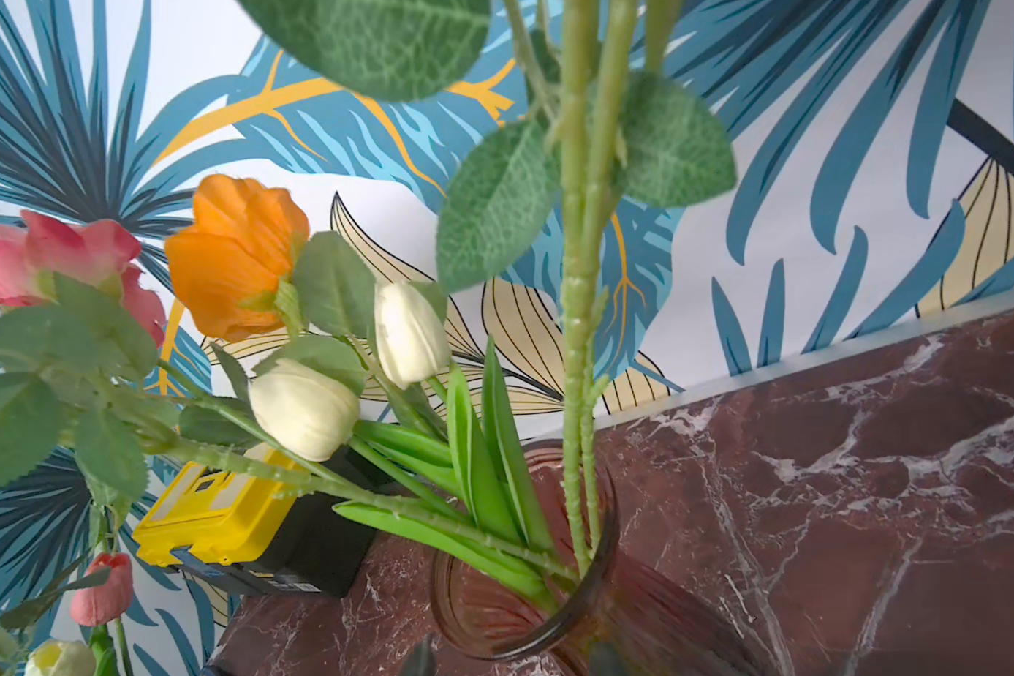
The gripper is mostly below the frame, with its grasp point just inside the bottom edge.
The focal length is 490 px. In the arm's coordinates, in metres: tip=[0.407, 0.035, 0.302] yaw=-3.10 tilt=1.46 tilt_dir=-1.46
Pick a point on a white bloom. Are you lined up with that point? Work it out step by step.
White bloom: at (307, 407)
Going straight down, the gripper lands: below the picture
Gap right in the picture ≈ -0.089 m
Gap up in the picture ≈ 0.119 m
Picture right, in the arm's axes = (cos(yaw), sin(yaw)) = (cos(-3.10), sin(-3.10)) = (-0.999, -0.042)
Picture up, in the arm's axes = (-sin(yaw), cos(yaw)) = (0.042, -0.999)
Move = gap right × picture right + gap up × picture up = -0.089 × (-0.999, -0.042) + 0.119 × (0.042, -0.999) = (0.094, -0.115) m
New position = tip + move = (0.407, 0.035) + (0.094, -0.115) = (0.501, -0.080) m
Length of the move = √(0.094² + (-0.115)²) = 0.149 m
Lined up (within 0.02 m)? 0.149 ≥ 0.02, so no
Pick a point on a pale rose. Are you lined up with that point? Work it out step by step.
Pale rose: at (14, 264)
Going straight down, the gripper lands: below the picture
Gap right in the picture ≈ -0.201 m
Gap up in the picture ≈ 0.180 m
Picture right, in the arm's axes = (cos(yaw), sin(yaw)) = (cos(-3.10), sin(-3.10)) = (-0.999, -0.042)
Picture up, in the arm's axes = (-sin(yaw), cos(yaw)) = (0.042, -0.999)
Move = gap right × picture right + gap up × picture up = -0.201 × (-0.999, -0.042) + 0.180 × (0.042, -0.999) = (0.208, -0.171) m
New position = tip + move = (0.407, 0.035) + (0.208, -0.171) = (0.615, -0.136) m
Length of the move = √(0.208² + (-0.171)²) = 0.269 m
Lined up (within 0.02 m)? 0.269 ≥ 0.02, so no
